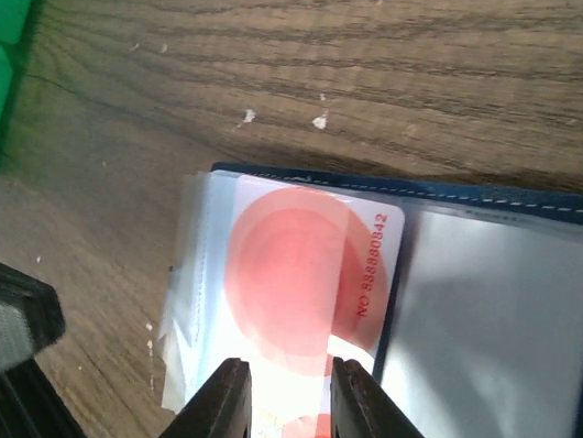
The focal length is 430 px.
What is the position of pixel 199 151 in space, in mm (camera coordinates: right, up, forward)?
(-38, 28, 178)

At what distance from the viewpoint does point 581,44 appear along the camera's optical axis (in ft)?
0.310

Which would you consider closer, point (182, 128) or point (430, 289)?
point (430, 289)

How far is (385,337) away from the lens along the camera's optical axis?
0.109 metres

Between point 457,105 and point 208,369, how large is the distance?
0.112 m

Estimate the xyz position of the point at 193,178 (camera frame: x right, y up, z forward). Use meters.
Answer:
(-0.041, 0.017, 0.178)

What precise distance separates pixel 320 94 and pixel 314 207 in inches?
1.69

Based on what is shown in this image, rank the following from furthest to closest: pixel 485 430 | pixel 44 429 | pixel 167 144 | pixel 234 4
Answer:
pixel 44 429, pixel 167 144, pixel 234 4, pixel 485 430

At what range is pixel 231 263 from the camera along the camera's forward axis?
0.446 ft

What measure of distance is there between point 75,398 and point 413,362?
0.227 metres

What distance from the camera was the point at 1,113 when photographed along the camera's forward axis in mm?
335

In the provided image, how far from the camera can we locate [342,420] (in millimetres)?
78

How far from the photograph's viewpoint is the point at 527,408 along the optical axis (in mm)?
88

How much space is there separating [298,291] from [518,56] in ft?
0.264

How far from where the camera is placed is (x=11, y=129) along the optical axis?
0.328 m

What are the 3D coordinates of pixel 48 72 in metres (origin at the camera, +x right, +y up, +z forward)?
(-0.161, 0.097, 0.282)

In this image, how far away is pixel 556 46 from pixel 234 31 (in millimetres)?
111

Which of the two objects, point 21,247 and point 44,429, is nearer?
point 44,429

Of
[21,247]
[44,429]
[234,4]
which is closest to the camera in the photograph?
[234,4]

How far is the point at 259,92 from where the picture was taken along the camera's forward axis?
0.157 m

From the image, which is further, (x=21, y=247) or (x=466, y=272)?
(x=21, y=247)

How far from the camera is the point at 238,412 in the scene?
7.9 cm

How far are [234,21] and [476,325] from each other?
138 millimetres
